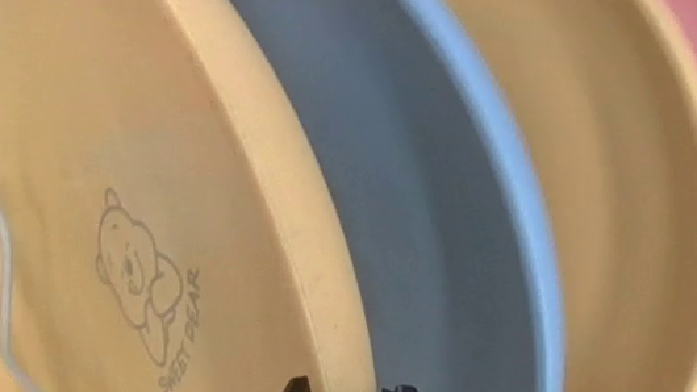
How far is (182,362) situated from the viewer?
17.4 centimetres

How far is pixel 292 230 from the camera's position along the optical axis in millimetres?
111

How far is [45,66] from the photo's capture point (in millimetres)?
178

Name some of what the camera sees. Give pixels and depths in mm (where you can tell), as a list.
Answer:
- light blue plate [413, 204]
- pale yellow plate [97, 184]: 181 mm

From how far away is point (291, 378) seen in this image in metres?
0.14

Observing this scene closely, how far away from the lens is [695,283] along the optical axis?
0.622ft

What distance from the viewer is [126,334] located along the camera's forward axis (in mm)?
189
